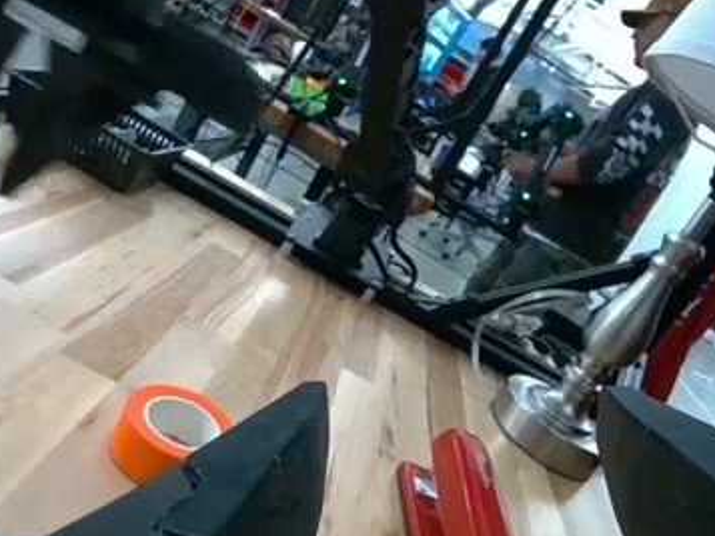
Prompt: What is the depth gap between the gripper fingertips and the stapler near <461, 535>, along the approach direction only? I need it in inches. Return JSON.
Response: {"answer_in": 8.6}

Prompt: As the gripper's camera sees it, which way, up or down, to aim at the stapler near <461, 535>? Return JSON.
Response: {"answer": "down"}

